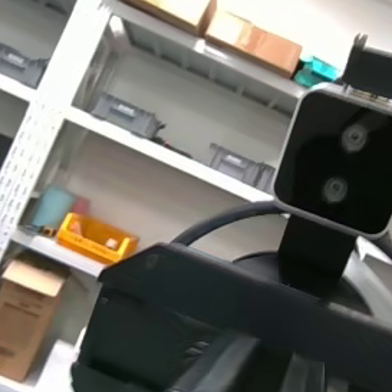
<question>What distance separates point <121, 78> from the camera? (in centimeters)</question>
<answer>256.4 cm</answer>
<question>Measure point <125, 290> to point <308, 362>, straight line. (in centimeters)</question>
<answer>6.3 cm</answer>
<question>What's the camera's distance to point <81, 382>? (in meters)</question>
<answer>0.186 m</answer>
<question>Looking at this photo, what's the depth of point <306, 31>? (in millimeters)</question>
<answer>2729 mm</answer>
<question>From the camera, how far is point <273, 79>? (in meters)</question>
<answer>2.144 m</answer>
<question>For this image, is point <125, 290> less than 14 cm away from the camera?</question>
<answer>Nope</answer>
